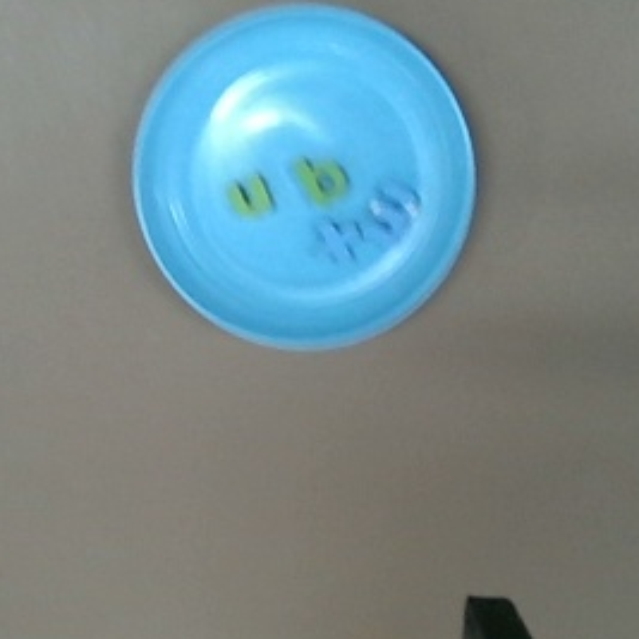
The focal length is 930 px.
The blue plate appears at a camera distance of 55.9 centimeters.
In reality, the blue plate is 20.0 centimeters wide.
